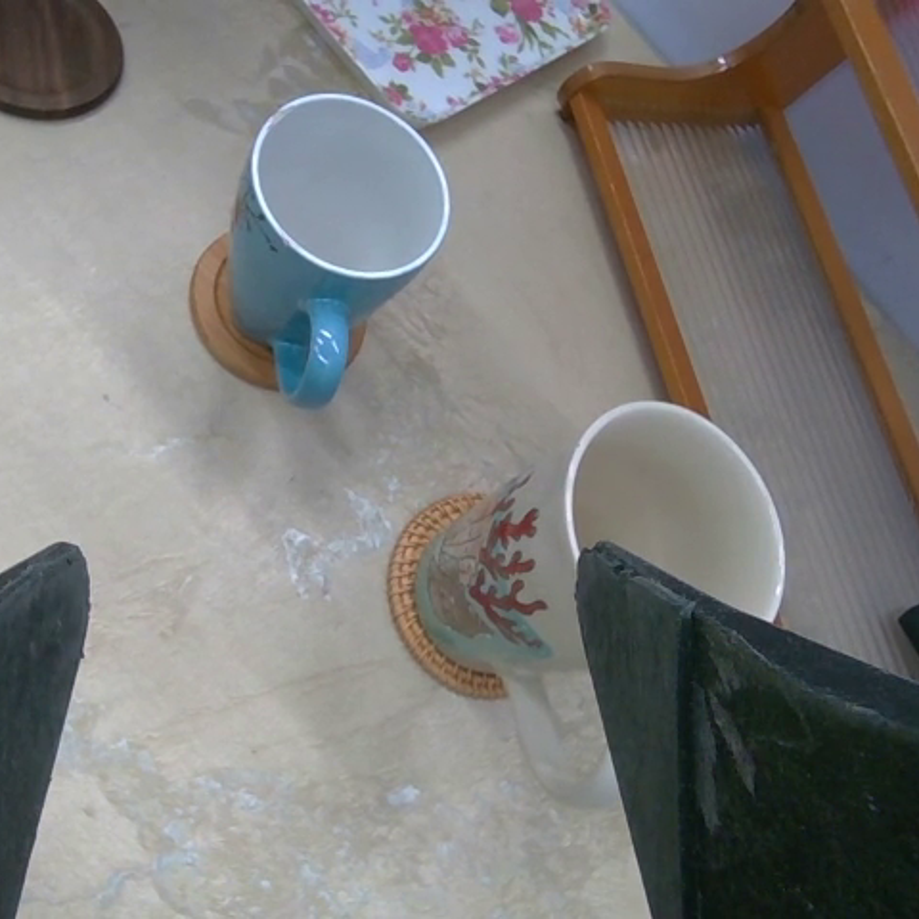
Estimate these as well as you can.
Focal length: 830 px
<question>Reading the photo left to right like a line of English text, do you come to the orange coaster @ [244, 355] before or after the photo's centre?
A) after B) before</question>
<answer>B</answer>
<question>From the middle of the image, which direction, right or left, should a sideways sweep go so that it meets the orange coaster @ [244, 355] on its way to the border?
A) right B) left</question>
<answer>B</answer>
